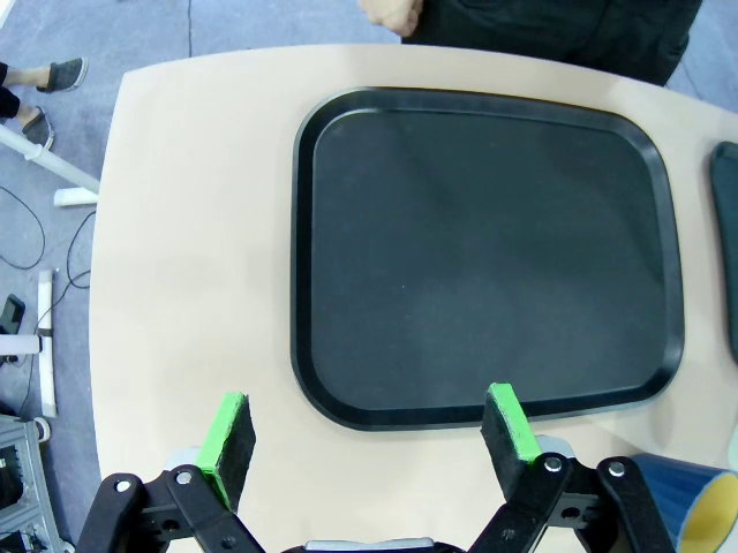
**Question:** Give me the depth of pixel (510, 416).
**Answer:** about 11.6 centimetres

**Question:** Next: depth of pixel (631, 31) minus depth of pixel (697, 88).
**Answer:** about -97.3 centimetres

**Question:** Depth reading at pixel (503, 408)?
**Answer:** about 12.0 centimetres

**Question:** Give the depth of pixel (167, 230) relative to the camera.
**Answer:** about 31.3 centimetres

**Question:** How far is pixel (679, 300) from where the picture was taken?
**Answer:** about 31.1 centimetres

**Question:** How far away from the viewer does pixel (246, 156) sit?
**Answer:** about 32.1 centimetres

